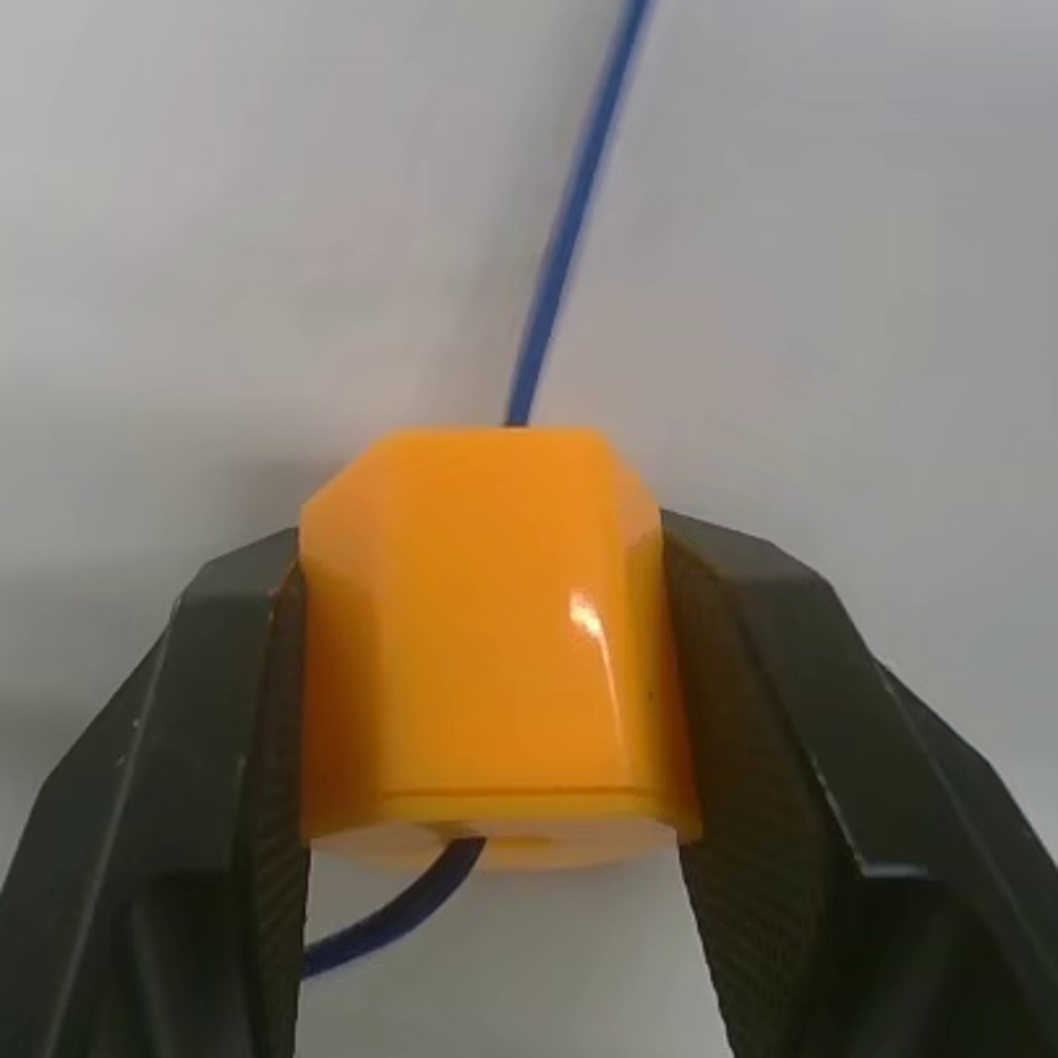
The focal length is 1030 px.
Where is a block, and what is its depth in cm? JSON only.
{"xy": [495, 646], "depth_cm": 7.6}
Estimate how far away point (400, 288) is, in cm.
11.7
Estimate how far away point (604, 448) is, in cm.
8.4
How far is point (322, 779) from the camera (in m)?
0.08
